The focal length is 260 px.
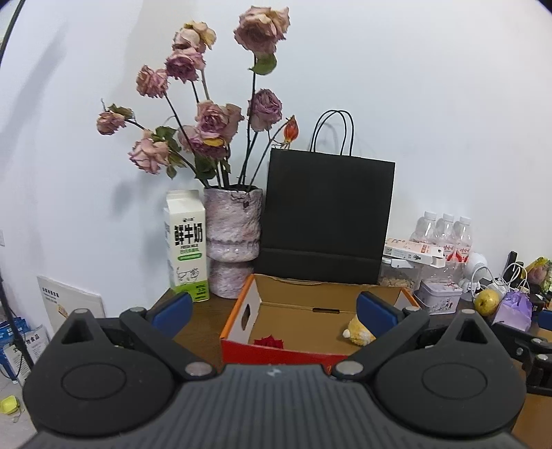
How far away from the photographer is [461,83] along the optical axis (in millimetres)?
488

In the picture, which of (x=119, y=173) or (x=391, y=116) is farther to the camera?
(x=119, y=173)

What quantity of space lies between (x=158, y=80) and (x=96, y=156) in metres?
0.40

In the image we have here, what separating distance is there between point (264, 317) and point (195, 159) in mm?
338

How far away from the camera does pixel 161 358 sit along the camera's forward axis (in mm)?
62

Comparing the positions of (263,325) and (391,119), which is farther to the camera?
(391,119)

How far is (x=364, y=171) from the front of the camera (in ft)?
1.53

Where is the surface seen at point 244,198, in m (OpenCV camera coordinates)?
(-0.058, -0.060, 0.482)

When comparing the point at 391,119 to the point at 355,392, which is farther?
the point at 391,119

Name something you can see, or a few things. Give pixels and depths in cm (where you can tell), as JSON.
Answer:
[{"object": "box", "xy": [242, 319], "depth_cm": 39.7}, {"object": "plush", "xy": [357, 333], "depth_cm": 39.4}, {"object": "red flower", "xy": [270, 341]}]

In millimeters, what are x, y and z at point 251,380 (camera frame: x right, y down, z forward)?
(-6, 36, 55)

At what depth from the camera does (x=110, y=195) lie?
0.63 metres

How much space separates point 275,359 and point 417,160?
55.4 cm

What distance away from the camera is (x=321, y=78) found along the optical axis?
53.0 centimetres

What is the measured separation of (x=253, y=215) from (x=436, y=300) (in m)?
0.46

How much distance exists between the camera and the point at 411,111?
1.736ft

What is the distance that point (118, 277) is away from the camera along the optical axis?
0.69 metres

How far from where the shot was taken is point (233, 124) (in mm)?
387
